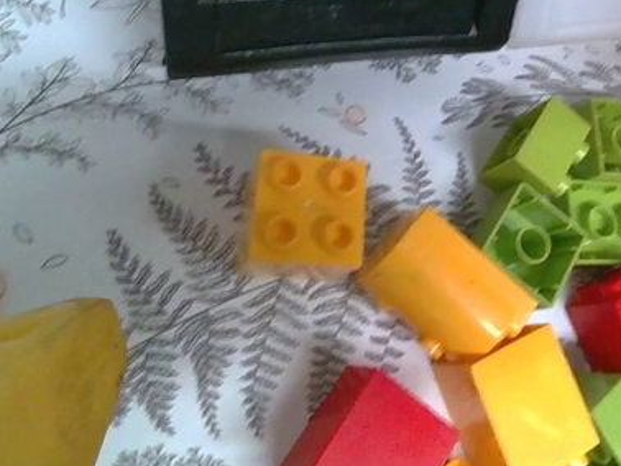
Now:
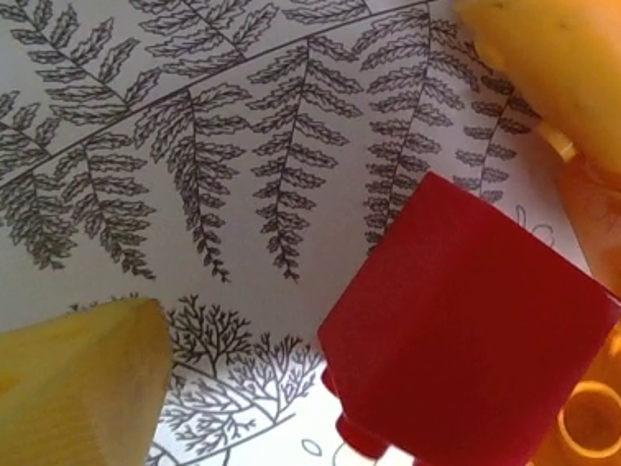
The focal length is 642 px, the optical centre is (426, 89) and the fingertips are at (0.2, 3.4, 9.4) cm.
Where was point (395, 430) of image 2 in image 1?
out of view
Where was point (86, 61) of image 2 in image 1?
[153, 294]
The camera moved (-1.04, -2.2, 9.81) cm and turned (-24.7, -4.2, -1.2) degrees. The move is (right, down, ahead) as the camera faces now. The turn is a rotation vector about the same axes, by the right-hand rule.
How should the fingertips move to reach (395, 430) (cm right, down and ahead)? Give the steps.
Same point in image 1: out of view, so can't triangulate
Depth ≈ 9.5 cm
Right of the camera = (x − centre x) × depth / focal length = (395 − 426) × 9.5 / 642 = -0.5 cm
Down from the camera = (y − centre y) × depth / focal length = (430 − 89) × 9.5 / 642 = 5.0 cm
From the fingertips = (right, down, depth) − fingertips = (-0.5, 5.0, 9.5) − (0.2, 3.4, 9.4) = (-0.7, 1.6, 0.1) cm
Would closing now pinch that exact spot? maybe
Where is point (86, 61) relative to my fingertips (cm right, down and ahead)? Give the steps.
Same point in image 1: (153, 294)
Lens distortion: small
Corrected for the turn = (153, 294) rotated by (24.7, 4.2, 1.2) degrees = (215, 4)
Disparity in x = 215 − 86 = 129 px
Pixels from centre = 215 − 426 = -211 px
Depth = (focal length × move right − pixels from centre × move ahead) / disparity = (642 × (-1.04) − (-211) × 9.81) / 129 = (-667.68 − (-2069.91)) / 129 = 1402.23 / 129 = 10.9 cm
Right of the camera = (x − centre x) × depth / focal length = (86 − 426) × 10.9 / 642 = -5.8 cm
Down from the camera = (y − centre y) × depth / focal length = (61 − 89) × 10.9 / 642 = -0.5 cm
From the fingertips = (right, down, depth) − fingertips = (-5.8, -0.5, 10.9) − (0.2, 3.4, 9.4) = (-6.0, -3.9, 1.5) cm
Would closing now pinch that exact spot? no
